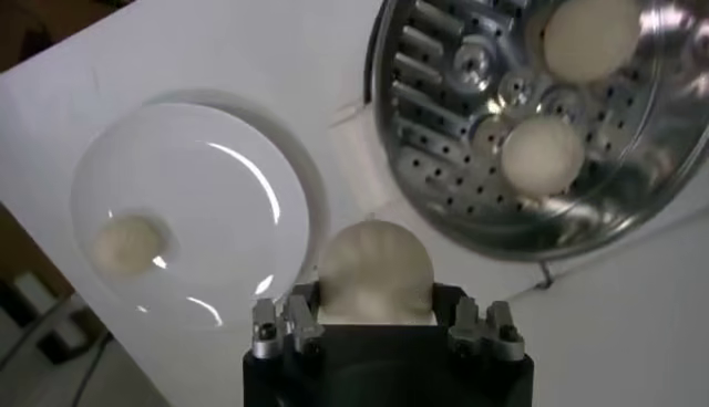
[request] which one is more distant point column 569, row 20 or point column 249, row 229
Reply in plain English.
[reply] Point column 249, row 229 is further away.
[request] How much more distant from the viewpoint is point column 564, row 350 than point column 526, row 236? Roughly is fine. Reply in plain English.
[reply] 25 cm.
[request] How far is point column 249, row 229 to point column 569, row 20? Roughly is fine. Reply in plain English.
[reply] ~44 cm
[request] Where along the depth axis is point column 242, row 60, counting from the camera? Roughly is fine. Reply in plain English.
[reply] Somewhere near 46 cm.
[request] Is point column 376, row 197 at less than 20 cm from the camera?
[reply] No
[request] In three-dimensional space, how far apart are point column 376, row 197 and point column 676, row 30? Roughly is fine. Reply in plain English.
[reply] It's about 31 cm.
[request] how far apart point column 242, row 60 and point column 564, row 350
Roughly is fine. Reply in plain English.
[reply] Best guess: 67 cm.
